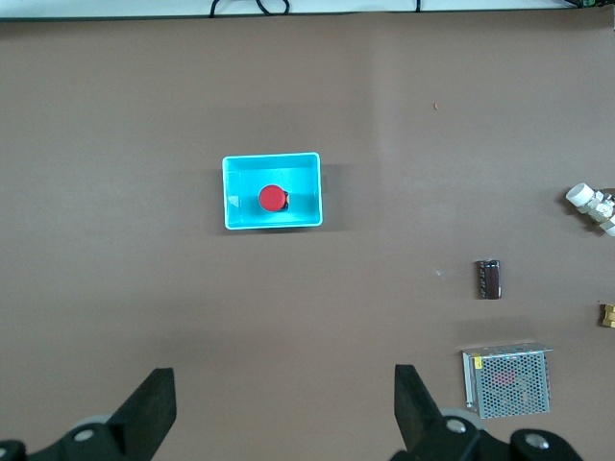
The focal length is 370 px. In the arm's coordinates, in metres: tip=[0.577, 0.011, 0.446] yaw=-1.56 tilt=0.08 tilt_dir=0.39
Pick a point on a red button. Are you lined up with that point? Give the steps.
Red button: at (272, 197)
Spot straight below the gripper: (313, 268)
Offset right in the image ≈ -0.055 m
Offset up in the image ≈ 0.113 m
Image right, in the arm's axes = (cos(yaw), sin(yaw)) = (cos(-1.56), sin(-1.56)) = (0.011, -1.000)
Image up, in the arm's axes = (-sin(yaw), cos(yaw)) = (1.000, 0.011)
Move = offset right · image right + offset up · image up = -0.055 · (0.011, -1.000) + 0.113 · (1.000, 0.011) = (0.112, 0.056) m
Target = tip + move = (0.577, 0.011) + (0.112, 0.056) = (0.689, 0.067) m
Length of the move = √(0.112² + 0.056²) = 0.125 m
Lined up (within 0.02 m)? 0.125 ≥ 0.02, so no
